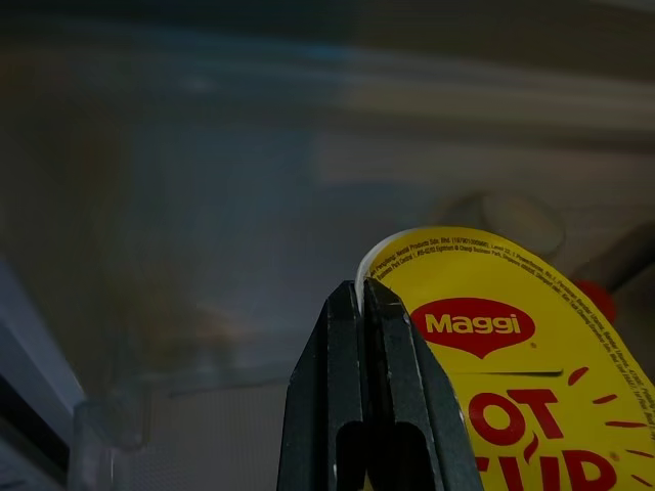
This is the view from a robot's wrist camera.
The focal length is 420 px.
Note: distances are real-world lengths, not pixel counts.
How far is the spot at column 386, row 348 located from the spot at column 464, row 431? 1.9 cm.
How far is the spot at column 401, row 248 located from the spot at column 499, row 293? 3.6 cm.
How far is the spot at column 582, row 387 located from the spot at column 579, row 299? 3.1 cm.
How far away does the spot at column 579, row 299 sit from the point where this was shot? 13.8 cm.
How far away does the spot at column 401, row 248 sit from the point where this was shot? 13.4 cm.
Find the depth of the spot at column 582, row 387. 12.1 cm.
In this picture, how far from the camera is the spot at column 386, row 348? 7.8 cm.
